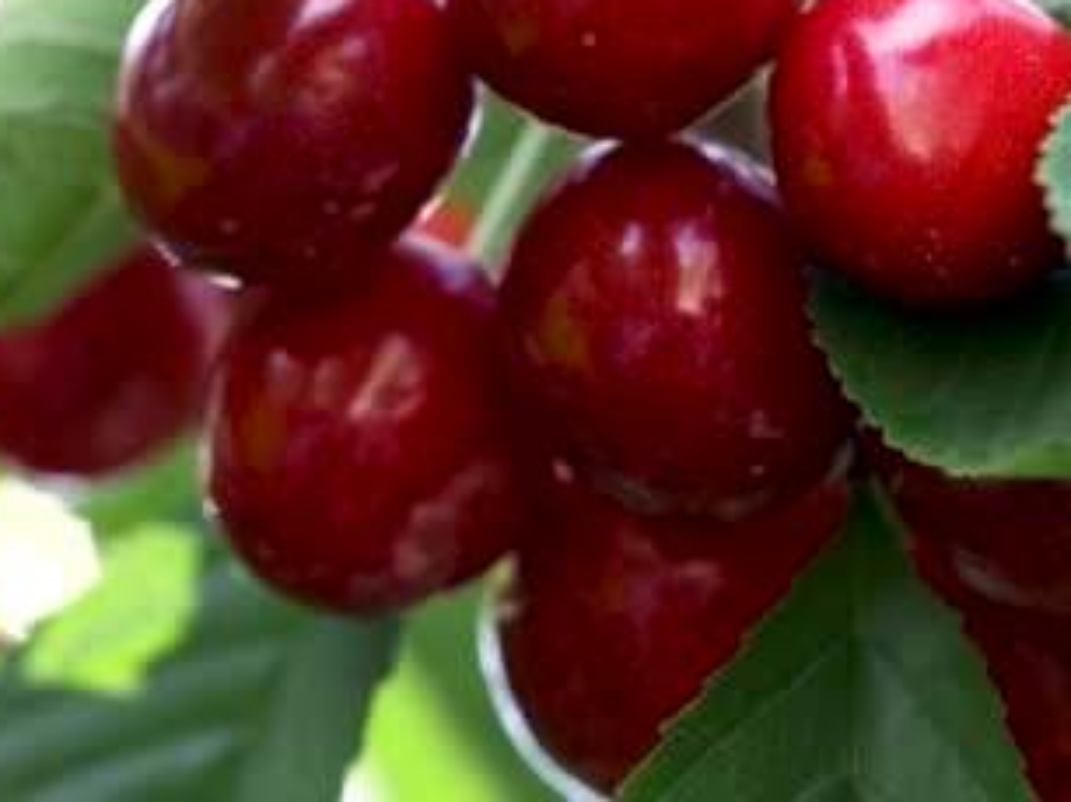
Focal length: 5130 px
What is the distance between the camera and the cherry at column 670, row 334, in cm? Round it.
Roughly 31 centimetres

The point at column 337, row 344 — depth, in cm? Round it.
Roughly 33 centimetres

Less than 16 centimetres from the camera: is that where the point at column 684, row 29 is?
No

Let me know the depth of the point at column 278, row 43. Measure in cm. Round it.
Roughly 32 centimetres

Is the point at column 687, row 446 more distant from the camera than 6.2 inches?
Yes

